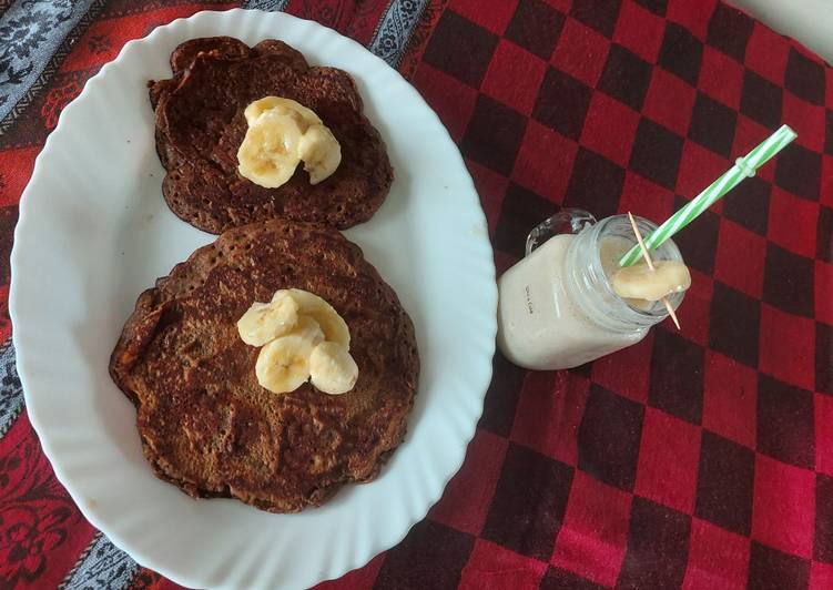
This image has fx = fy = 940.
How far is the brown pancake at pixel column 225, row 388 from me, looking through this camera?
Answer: 0.45 m
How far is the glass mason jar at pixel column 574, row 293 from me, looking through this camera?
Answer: 0.46 m
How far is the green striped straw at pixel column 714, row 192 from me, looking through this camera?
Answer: 0.40 m
